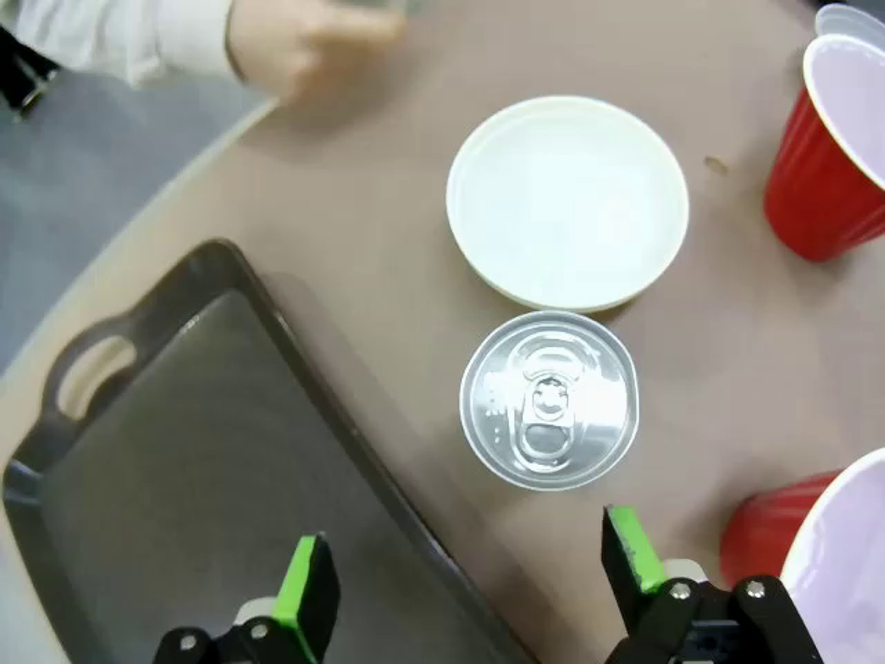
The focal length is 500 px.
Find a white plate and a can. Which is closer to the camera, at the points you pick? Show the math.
White plate: at (567, 197), depth ≈ 21.4 cm
Can: at (548, 386), depth ≈ 13.3 cm
Compare the depths: 13.3 < 21.4
Closer to the camera: can
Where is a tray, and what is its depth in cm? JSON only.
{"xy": [161, 508], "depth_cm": 26.2}
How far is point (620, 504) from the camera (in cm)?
22.6
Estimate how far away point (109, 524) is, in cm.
26.6
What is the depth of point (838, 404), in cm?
21.4
